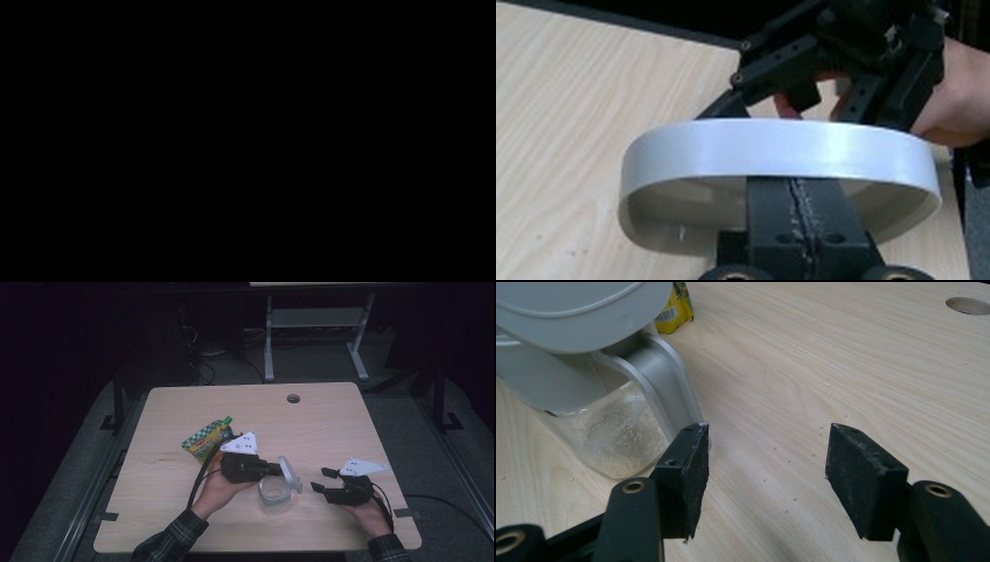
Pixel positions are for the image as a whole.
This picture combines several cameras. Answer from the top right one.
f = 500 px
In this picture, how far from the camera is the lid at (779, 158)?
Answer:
The depth is 4.6 inches.
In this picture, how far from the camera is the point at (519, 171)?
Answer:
The depth is 12.5 inches.
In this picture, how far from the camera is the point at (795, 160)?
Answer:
The depth is 4.6 inches.
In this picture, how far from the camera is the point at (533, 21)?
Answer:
The depth is 18.1 inches.
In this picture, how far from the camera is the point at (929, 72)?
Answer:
The depth is 9.0 inches.
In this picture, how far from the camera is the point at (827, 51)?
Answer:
The depth is 9.9 inches.
